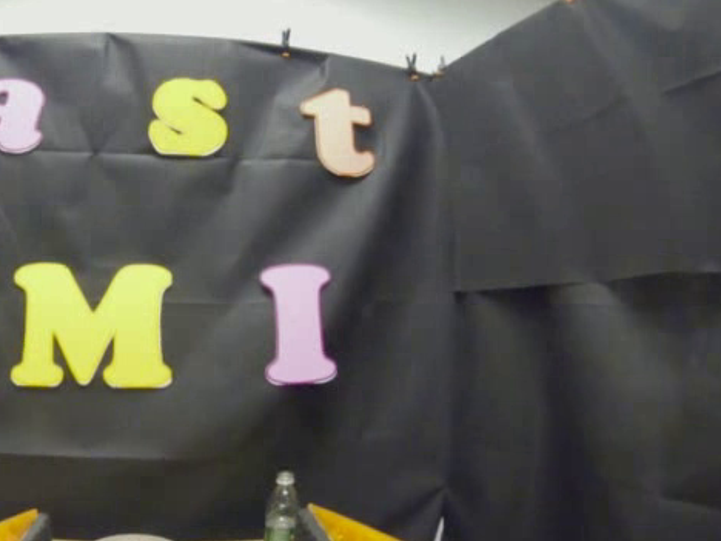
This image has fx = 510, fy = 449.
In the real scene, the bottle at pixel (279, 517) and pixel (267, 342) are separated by 47.8 centimeters, point to point.
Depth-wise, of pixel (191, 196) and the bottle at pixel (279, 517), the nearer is the bottle at pixel (279, 517).
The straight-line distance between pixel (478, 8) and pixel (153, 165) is 183.1 centimeters.
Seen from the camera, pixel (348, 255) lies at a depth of 127.5 centimeters.
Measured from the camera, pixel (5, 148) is 94.1 centimeters away.
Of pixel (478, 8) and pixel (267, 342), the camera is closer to pixel (267, 342).
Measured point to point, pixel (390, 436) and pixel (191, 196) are 84.9 centimeters apart.
